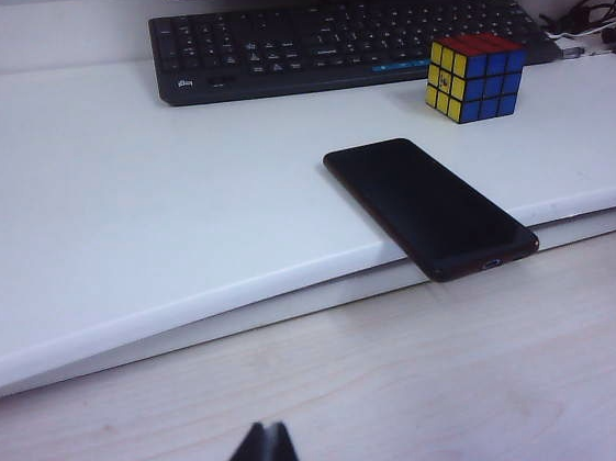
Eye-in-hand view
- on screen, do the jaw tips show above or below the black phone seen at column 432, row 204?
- below
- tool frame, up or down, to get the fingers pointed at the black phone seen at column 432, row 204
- down
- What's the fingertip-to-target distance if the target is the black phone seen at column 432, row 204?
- approximately 242 millimetres
